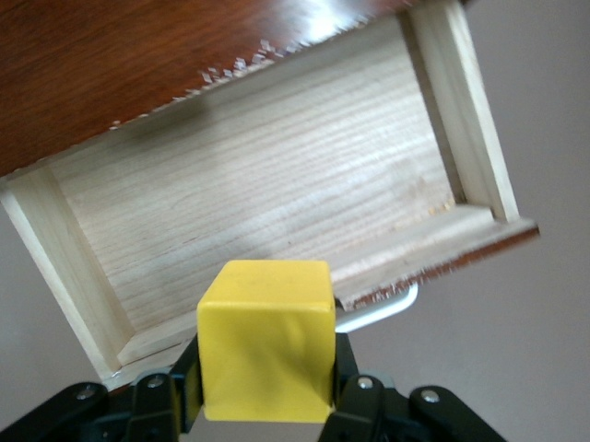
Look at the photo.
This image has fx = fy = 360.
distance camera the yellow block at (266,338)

123 mm.

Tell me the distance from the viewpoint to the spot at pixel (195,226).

291 mm.

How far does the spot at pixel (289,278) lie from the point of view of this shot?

145 mm.

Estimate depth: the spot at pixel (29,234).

232 mm.

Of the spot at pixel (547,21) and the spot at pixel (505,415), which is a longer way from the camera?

The spot at pixel (505,415).

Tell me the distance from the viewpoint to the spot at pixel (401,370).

435 mm.

